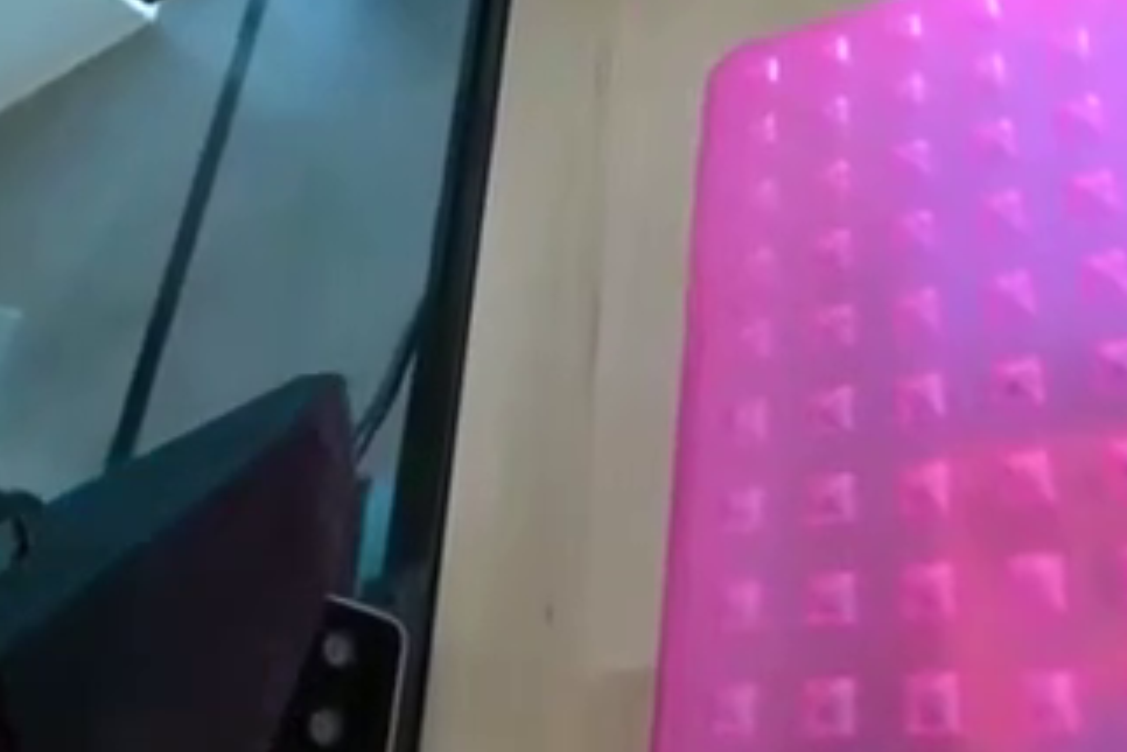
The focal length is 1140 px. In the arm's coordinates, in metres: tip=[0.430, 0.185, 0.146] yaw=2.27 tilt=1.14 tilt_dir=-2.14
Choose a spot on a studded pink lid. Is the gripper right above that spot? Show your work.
Studded pink lid: pixel (1023, 197)
Spot straight below the gripper: (963, 585)
Error right in the picture ~ 0.019 m
Error up in the picture ~ 0.052 m
Picture right, in the arm's axes = (cos(yaw), sin(yaw)) = (cos(2.27), sin(2.27)) = (-0.644, 0.765)
Picture up, in the arm's axes = (-sin(yaw), cos(yaw)) = (-0.765, -0.644)
Move = error right * picture right + error up * picture up = 0.019 * (-0.644, 0.765) + 0.052 * (-0.765, -0.644) = (-0.052, -0.019) m
New position = tip + move = (0.430, 0.185) + (-0.052, -0.019) = (0.378, 0.166) m
Length of the move = sqrt((-0.052)**2 + (-0.019)**2) = 0.055 m
Lined up (within 0.02 m)? 0.055 >= 0.02, so no
